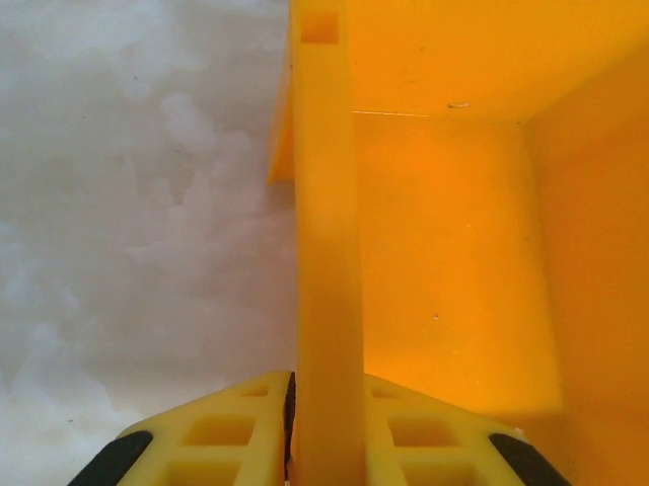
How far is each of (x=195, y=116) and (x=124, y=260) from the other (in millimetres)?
57

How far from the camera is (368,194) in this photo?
146 millimetres

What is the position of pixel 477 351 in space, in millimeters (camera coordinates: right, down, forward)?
(59, 39, 146)

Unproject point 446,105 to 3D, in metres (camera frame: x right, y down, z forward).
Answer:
(0.047, -0.052, 0.145)

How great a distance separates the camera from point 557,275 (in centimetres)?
15.0

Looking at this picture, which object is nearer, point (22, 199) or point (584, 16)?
point (584, 16)

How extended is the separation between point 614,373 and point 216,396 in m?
0.130

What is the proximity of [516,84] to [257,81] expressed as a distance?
9.2 cm

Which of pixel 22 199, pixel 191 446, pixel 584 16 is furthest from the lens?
pixel 22 199

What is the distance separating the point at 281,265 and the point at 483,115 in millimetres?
97

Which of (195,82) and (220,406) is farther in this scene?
(195,82)

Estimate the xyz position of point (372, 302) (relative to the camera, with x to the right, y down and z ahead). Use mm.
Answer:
(19, 20, 142)

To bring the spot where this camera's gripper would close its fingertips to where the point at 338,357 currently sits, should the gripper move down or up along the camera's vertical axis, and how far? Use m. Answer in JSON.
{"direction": "up", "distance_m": 0.017}

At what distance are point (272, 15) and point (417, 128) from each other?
0.073m

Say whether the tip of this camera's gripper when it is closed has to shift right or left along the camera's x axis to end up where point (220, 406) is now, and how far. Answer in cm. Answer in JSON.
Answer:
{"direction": "left", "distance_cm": 1.9}

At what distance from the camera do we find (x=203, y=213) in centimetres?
14.0

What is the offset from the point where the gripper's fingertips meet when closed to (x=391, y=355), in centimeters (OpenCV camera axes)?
(2.5, 0.4, 4.7)

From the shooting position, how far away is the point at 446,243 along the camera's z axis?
0.491ft

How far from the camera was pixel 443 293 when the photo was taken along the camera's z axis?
5.79 inches

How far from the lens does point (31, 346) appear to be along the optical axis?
124 mm

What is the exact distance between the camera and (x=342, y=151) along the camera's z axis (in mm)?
65

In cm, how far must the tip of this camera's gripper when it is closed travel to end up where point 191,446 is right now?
3.7

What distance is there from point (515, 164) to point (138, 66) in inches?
5.86

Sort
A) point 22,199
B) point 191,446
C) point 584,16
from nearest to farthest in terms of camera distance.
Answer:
1. point 191,446
2. point 584,16
3. point 22,199

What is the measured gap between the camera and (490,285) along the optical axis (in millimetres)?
151

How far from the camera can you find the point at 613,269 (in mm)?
129
